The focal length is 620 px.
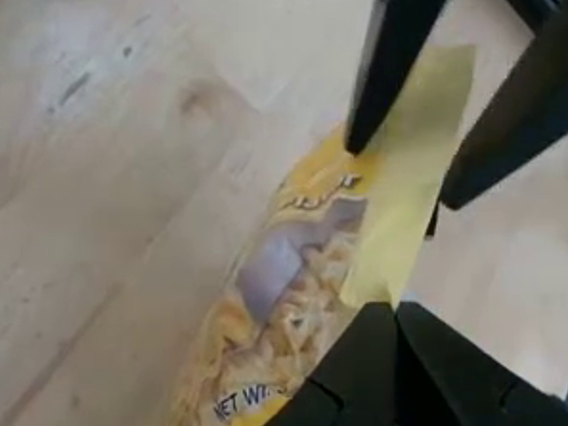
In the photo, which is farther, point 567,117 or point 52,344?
point 52,344

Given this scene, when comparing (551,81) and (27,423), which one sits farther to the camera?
(27,423)

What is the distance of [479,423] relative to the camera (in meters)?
0.063

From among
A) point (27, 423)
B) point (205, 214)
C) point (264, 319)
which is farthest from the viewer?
point (205, 214)

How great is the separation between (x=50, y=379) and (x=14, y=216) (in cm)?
5.7

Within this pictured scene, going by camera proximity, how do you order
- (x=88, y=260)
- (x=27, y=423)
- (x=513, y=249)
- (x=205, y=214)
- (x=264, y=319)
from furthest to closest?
(x=513, y=249) > (x=205, y=214) > (x=88, y=260) > (x=27, y=423) > (x=264, y=319)

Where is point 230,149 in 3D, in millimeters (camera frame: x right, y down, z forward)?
(-22, -27, 270)

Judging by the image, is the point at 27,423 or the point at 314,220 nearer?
the point at 314,220

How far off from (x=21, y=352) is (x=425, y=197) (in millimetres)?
154

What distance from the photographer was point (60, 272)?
0.224 meters

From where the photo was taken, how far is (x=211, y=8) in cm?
28.3

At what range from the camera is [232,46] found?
0.283 m

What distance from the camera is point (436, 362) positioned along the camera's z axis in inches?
3.09

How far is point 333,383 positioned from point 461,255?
10.40 inches

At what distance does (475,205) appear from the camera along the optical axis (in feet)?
1.106

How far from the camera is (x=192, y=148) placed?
0.855ft

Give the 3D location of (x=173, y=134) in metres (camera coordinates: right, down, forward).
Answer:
(-0.045, -0.032, 0.258)

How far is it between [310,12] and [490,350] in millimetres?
197

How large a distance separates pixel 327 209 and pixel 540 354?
25.3 centimetres

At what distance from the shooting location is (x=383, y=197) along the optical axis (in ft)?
0.416

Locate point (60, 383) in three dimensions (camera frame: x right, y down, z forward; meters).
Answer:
(-0.075, 0.058, 0.215)

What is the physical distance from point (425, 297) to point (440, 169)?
0.189 meters

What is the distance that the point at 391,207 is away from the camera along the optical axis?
0.123 meters
